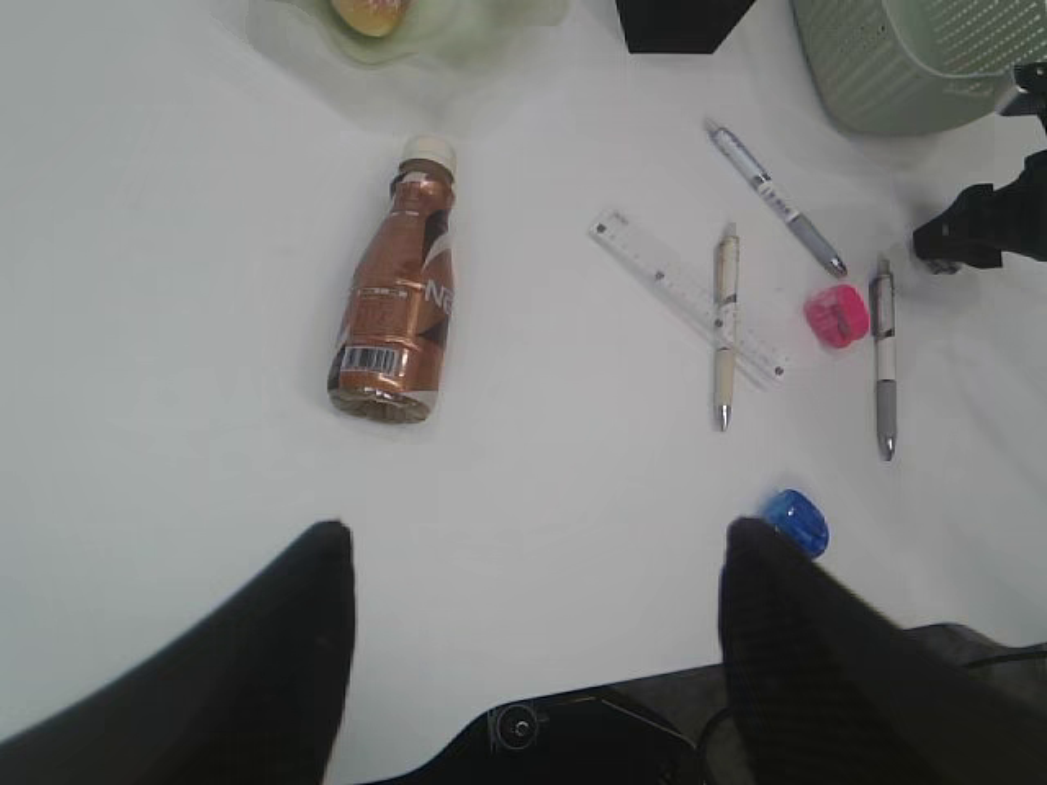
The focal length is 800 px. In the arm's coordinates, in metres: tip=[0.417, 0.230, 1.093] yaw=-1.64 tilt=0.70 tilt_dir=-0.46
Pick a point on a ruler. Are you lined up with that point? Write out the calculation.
Ruler: at (681, 296)
Spot straight below the gripper: (336, 587)
Error right in the picture ≈ 0.209 m
Error up in the picture ≈ 0.186 m
Picture right, in the arm's axes = (cos(yaw), sin(yaw)) = (cos(-1.64), sin(-1.64)) = (-0.069, -0.998)
Picture up, in the arm's axes = (-sin(yaw), cos(yaw)) = (0.998, -0.069)
Move = error right × picture right + error up × picture up = 0.209 × (-0.069, -0.998) + 0.186 × (0.998, -0.069) = (0.171, -0.221) m
New position = tip + move = (0.417, 0.230) + (0.171, -0.221) = (0.588, 0.009) m
Length of the move = √(0.171² + (-0.221)²) = 0.279 m
Lined up (within 0.02 m)? 0.279 ≥ 0.02, so no
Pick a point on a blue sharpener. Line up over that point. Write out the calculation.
Blue sharpener: at (797, 525)
Spot straight below the gripper: (336, 587)
Error right in the picture ≈ 0.270 m
Error up in the picture ≈ 0.039 m
Picture right, in the arm's axes = (cos(yaw), sin(yaw)) = (cos(-1.64), sin(-1.64)) = (-0.069, -0.998)
Picture up, in the arm's axes = (-sin(yaw), cos(yaw)) = (0.998, -0.069)
Move = error right × picture right + error up × picture up = 0.270 × (-0.069, -0.998) + 0.039 × (0.998, -0.069) = (0.020, -0.272) m
New position = tip + move = (0.417, 0.230) + (0.020, -0.272) = (0.437, -0.042) m
Length of the move = √(0.020² + (-0.272)²) = 0.273 m
Lined up before moving (within 0.02 m)? 0.273 ≥ 0.02, so no
